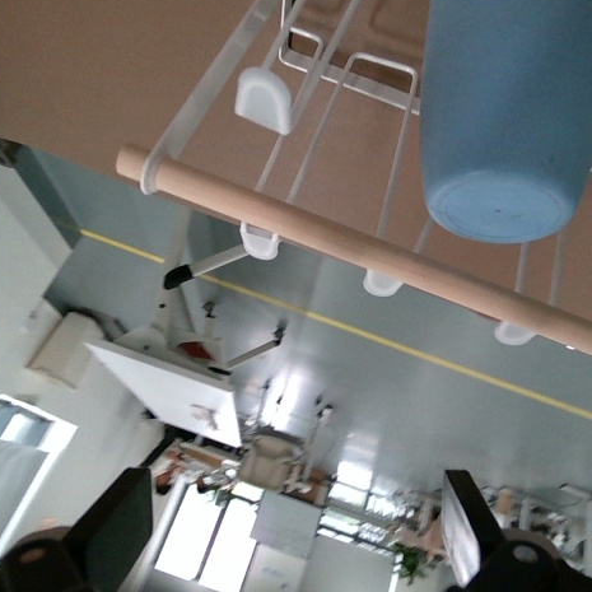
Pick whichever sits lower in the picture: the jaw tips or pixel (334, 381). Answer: the jaw tips
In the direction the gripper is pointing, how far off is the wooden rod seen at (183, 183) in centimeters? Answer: roughly 4.6 centimetres
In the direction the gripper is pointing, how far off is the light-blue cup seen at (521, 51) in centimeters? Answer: roughly 0.9 centimetres
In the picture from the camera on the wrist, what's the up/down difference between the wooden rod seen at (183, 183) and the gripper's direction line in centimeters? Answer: up: 10.3 centimetres
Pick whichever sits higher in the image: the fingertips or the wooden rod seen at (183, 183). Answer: the wooden rod seen at (183, 183)
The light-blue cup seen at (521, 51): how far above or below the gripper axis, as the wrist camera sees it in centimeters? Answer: up: 14.1 centimetres
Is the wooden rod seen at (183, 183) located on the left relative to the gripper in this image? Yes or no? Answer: yes
